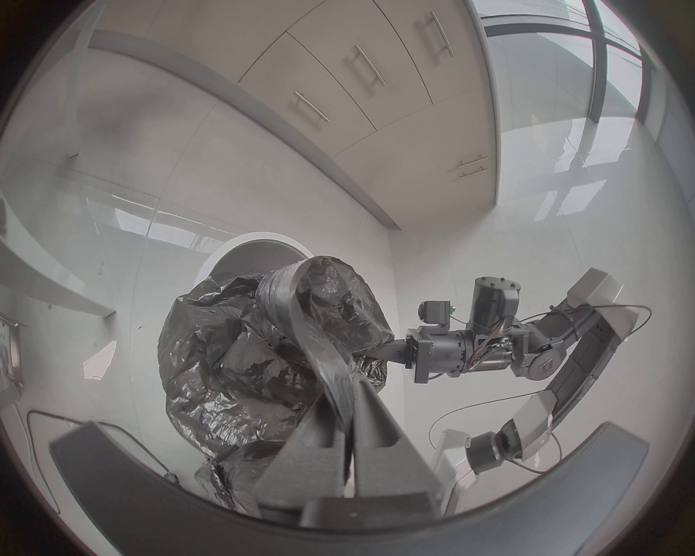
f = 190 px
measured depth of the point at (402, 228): 51.3 inches
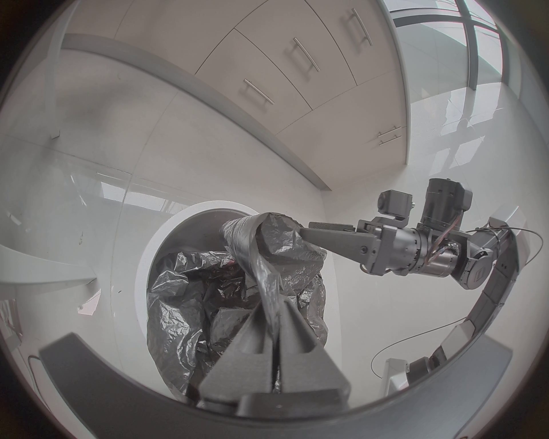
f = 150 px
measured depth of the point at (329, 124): 24.6 inches
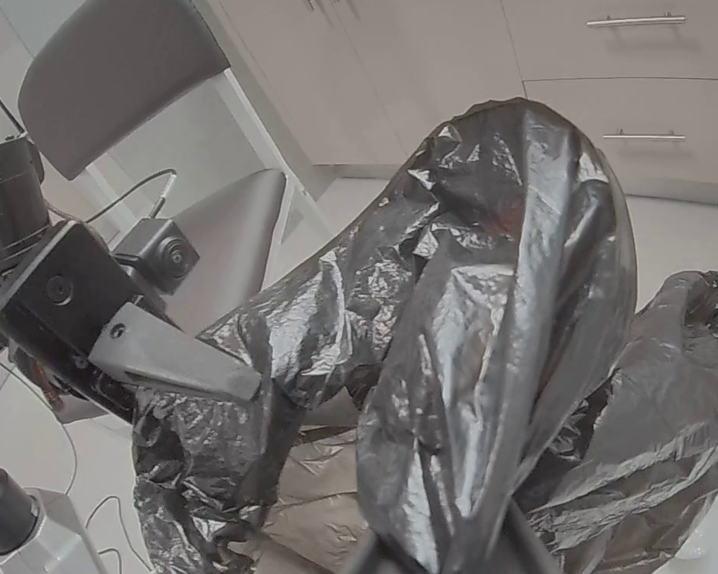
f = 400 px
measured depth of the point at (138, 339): 5.6 inches
